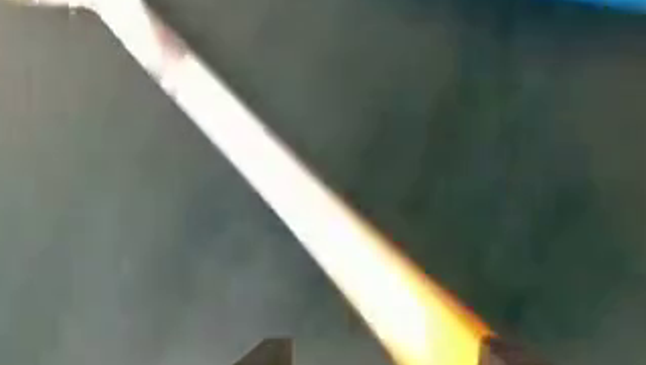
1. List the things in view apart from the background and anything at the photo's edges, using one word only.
Strip
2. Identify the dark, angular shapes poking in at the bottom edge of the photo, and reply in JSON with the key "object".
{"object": "gripper fingers"}
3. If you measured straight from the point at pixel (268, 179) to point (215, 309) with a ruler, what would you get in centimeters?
2.7
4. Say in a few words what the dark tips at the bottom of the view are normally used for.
Grasping and holding things
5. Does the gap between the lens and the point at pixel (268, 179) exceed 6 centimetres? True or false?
true
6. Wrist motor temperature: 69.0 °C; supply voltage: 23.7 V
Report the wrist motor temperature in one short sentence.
The wrist motor temperature is 69.0 °C.
